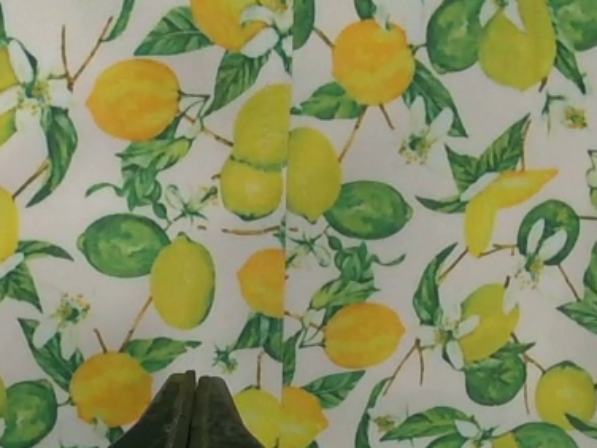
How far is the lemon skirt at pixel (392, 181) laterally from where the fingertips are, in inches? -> right 2.1 inches
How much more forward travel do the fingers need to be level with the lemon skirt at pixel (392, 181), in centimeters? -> 5.6 centimeters
